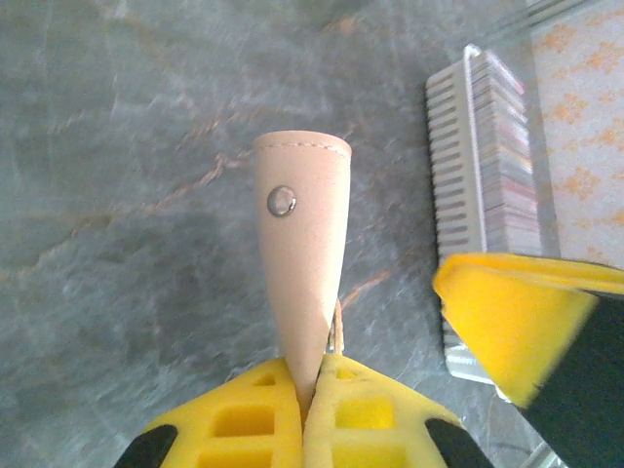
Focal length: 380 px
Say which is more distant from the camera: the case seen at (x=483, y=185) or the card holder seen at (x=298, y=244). The case
